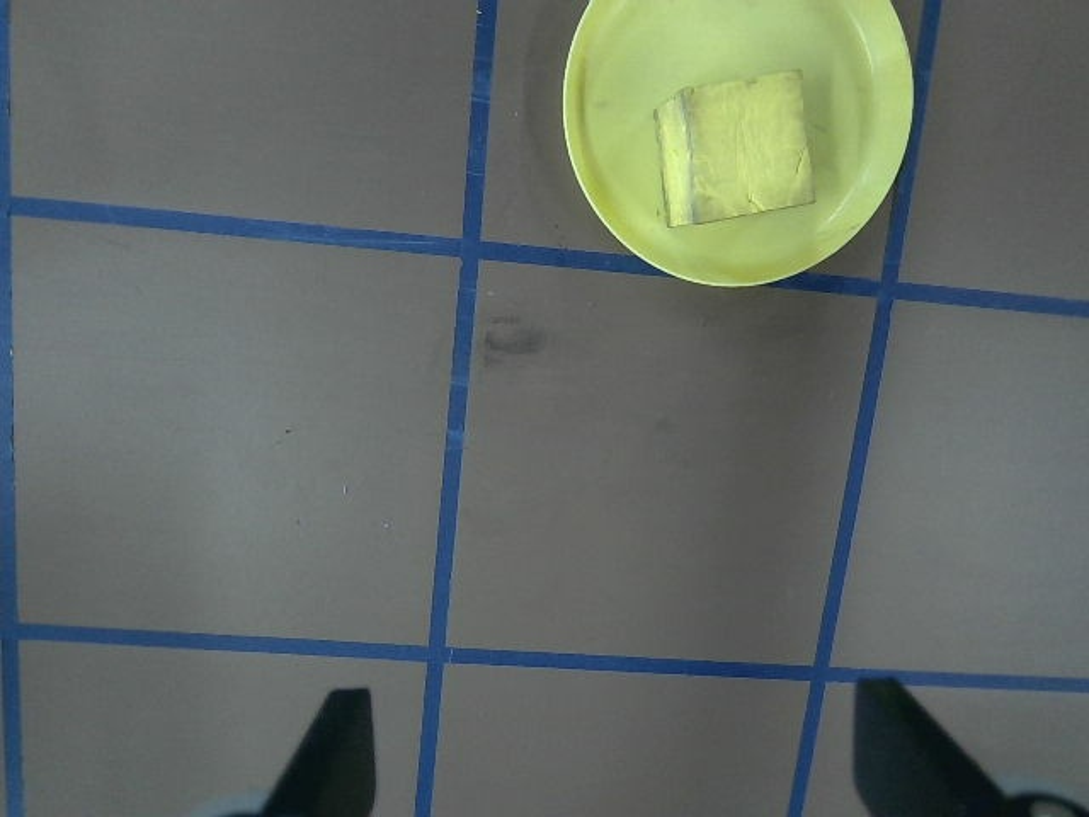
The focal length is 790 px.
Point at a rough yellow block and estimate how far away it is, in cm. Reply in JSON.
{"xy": [732, 137], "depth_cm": 36.5}
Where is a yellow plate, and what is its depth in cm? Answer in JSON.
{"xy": [637, 50], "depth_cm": 40.9}
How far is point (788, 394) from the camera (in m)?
0.45
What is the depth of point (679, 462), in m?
0.46
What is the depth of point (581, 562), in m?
0.46
